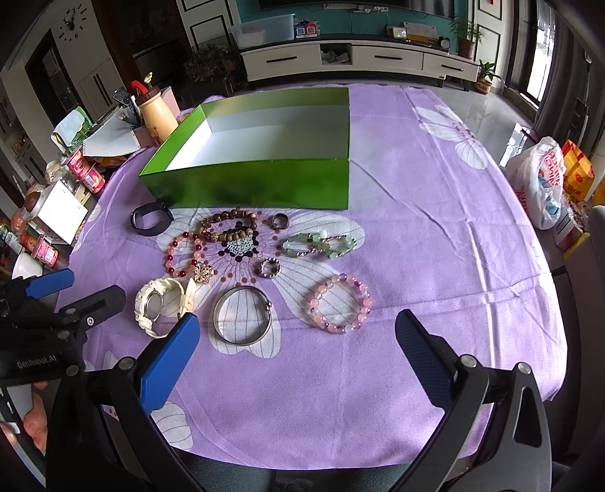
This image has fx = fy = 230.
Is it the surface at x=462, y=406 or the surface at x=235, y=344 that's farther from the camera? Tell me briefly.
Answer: The surface at x=235, y=344.
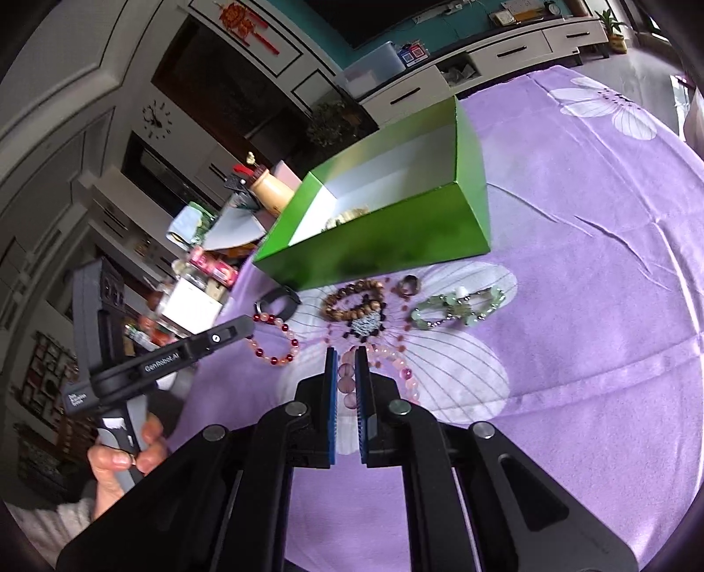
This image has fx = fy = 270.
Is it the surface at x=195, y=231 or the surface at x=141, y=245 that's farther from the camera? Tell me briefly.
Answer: The surface at x=141, y=245.
